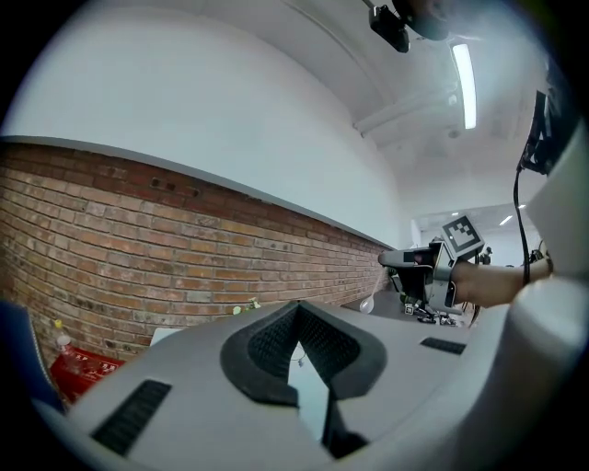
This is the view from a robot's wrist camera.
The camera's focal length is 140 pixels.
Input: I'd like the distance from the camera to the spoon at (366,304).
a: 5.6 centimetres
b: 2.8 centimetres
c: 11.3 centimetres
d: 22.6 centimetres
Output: d
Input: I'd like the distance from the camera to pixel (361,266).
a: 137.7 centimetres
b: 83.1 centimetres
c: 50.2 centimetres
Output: a
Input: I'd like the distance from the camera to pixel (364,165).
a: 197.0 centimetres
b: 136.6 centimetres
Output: b
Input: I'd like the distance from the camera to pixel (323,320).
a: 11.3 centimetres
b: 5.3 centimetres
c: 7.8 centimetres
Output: c
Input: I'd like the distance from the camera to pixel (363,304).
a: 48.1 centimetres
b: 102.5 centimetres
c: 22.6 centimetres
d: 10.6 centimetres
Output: c
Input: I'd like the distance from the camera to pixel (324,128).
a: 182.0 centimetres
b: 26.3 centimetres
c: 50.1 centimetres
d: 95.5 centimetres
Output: d
